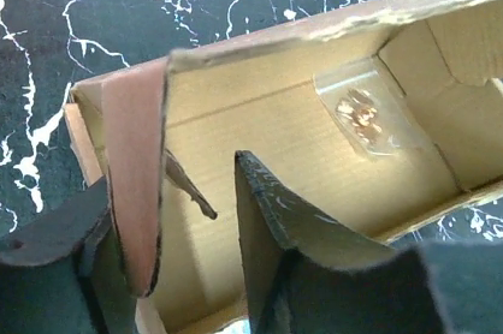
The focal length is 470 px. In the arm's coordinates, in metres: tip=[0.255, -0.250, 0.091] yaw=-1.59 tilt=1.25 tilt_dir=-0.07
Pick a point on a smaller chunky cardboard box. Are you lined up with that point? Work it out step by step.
Smaller chunky cardboard box: at (492, 144)
Going straight down, the gripper lands at: (163, 204)
Offset right in the picture ≈ 0.153 m
Offset up in the picture ≈ 0.027 m
Picture right, in the arm's axes = (cos(yaw), sin(yaw)) = (cos(-1.59), sin(-1.59)) = (-0.019, -1.000)
Picture up, in the arm's axes = (-sin(yaw), cos(yaw)) = (1.000, -0.019)
Move = offset right × picture right + offset up × picture up = 0.153 × (-0.019, -1.000) + 0.027 × (1.000, -0.019) = (0.024, -0.154) m
Goal = tip + move = (0.255, -0.250) + (0.024, -0.154) = (0.279, -0.404) m
Length of the move = √(0.024² + (-0.154)²) = 0.156 m
Lined up (within 0.02 m)? 0.156 ≥ 0.02, so no
